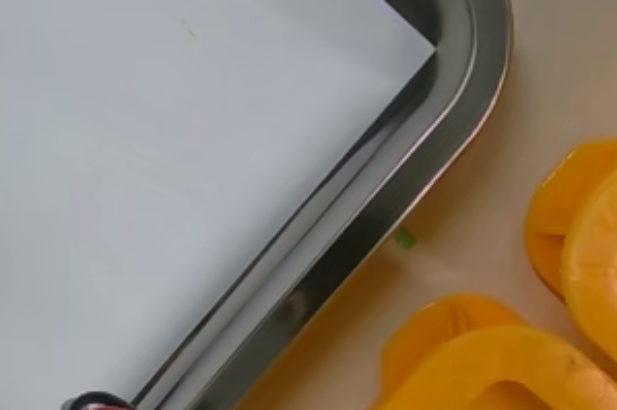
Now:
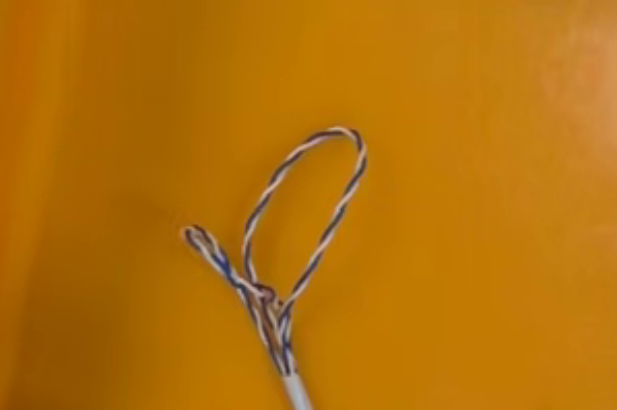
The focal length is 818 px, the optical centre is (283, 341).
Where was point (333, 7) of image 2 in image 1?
out of view
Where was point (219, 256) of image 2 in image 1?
out of view
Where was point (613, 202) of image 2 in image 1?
out of view
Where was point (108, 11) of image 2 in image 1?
out of view
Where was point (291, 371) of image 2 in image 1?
out of view
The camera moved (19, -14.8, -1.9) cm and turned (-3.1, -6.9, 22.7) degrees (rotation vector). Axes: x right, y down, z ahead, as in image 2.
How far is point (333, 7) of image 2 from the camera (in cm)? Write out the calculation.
Same point in image 1: out of view, so can't triangulate
Estimated depth ≈ 20.3 cm
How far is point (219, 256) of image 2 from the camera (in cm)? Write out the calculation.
Same point in image 1: out of view, so can't triangulate
Estimated depth ≈ 22.4 cm
